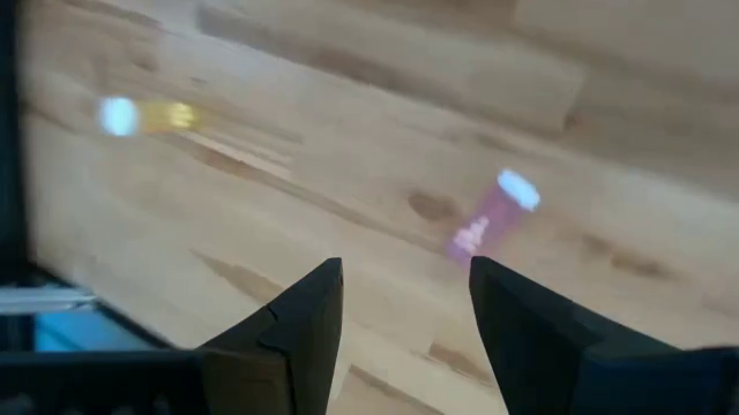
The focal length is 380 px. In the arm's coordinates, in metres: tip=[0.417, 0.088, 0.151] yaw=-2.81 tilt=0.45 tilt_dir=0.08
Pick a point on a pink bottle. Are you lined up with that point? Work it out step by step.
Pink bottle: at (512, 200)
Where the gripper would land: (493, 185)
Gap right in the picture ≈ 0.012 m
Gap up in the picture ≈ -0.008 m
Picture right, in the arm's axes = (cos(yaw), sin(yaw)) = (cos(-2.81), sin(-2.81)) = (-0.946, -0.326)
Picture up, in the arm's axes = (-sin(yaw), cos(yaw)) = (0.326, -0.946)
Move = gap right * picture right + gap up * picture up = 0.012 * (-0.946, -0.326) + (-0.008) * (0.326, -0.946) = (-0.014, 0.004) m
New position = tip + move = (0.417, 0.088) + (-0.014, 0.004) = (0.403, 0.092) m
Length of the move = sqrt((-0.014)^2 + 0.004^2) = 0.015 m
Lined up (within 0.02 m)? 0.015 < 0.02, so yes
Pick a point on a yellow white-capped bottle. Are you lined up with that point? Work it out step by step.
Yellow white-capped bottle: at (132, 117)
Where the gripper would land: (493, 185)
Gap right in the picture ≈ -0.237 m
Gap up in the picture ≈ 0.042 m
Picture right, in the arm's axes = (cos(yaw), sin(yaw)) = (cos(-2.81), sin(-2.81)) = (-0.946, -0.326)
Picture up, in the arm's axes = (-sin(yaw), cos(yaw)) = (0.326, -0.946)
Move = gap right * picture right + gap up * picture up = -0.237 * (-0.946, -0.326) + 0.042 * (0.326, -0.946) = (0.238, 0.038) m
New position = tip + move = (0.417, 0.088) + (0.238, 0.038) = (0.655, 0.126) m
Length of the move = sqrt(0.238^2 + 0.038^2) = 0.241 m
Lined up (within 0.02 m)? 0.241 >= 0.02, so no
